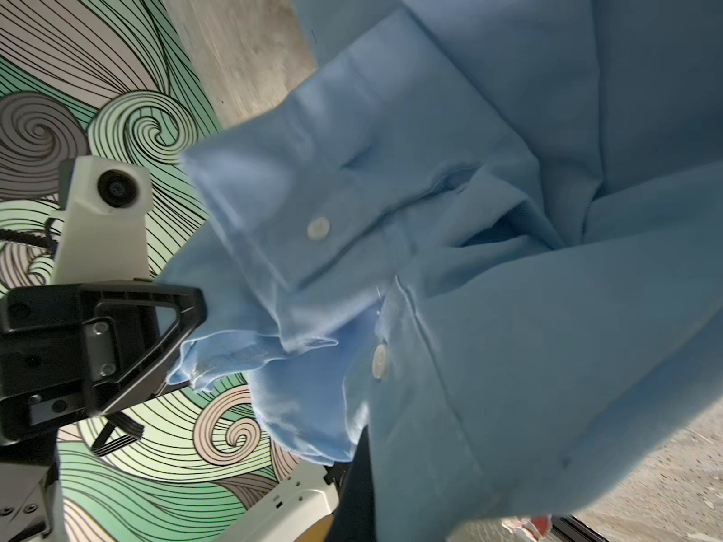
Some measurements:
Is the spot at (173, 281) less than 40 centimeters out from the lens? Yes
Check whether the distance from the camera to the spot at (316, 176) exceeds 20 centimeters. No
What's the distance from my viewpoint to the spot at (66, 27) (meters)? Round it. Roughly 0.48 meters
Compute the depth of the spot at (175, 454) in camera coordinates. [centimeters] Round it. Roughly 65 centimeters
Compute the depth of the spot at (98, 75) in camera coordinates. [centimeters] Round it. Roughly 51 centimeters
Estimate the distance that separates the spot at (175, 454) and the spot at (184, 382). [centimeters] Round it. Roughly 60 centimeters
